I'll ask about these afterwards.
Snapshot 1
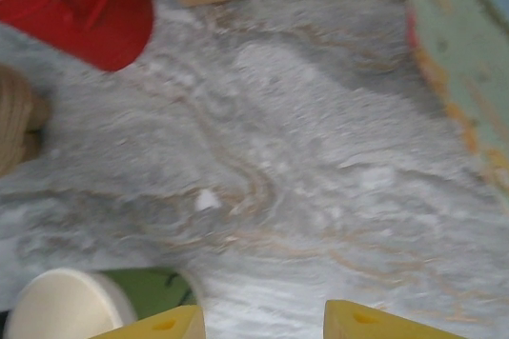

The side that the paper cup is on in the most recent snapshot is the left.
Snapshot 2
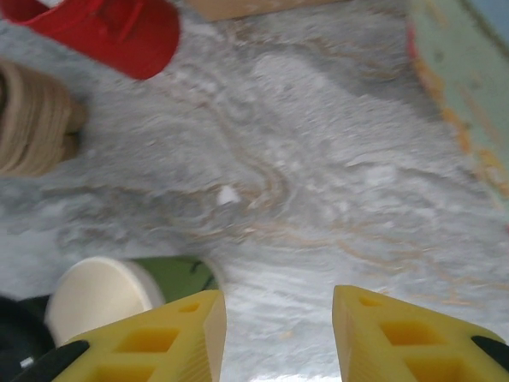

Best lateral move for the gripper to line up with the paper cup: left.
